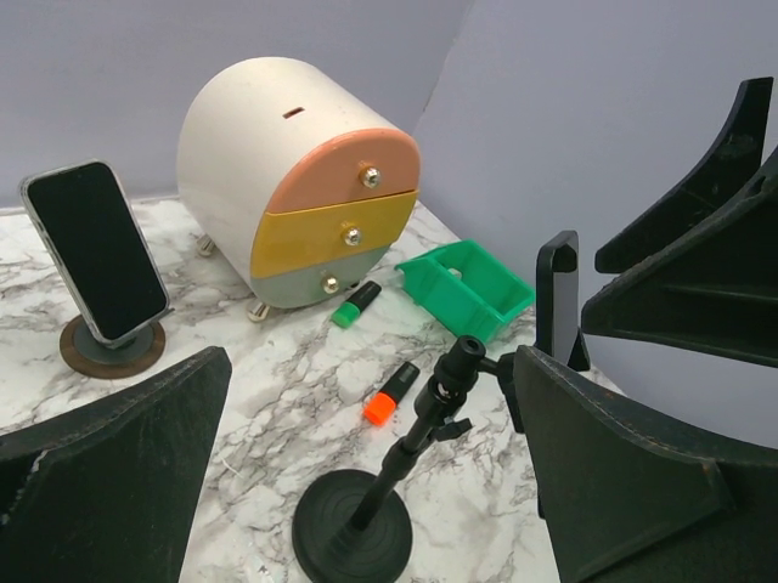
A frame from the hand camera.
1. fingertips to the phone seen at <77, 207>, forward component along the tool axis only?
about 22.2 centimeters
2. In a straight line, how far is the orange marker from the fingertips?
about 40.0 centimeters
3. My fingers vs the phone seen at <77, 207>: how far apart, left to right?
25.0 centimeters left
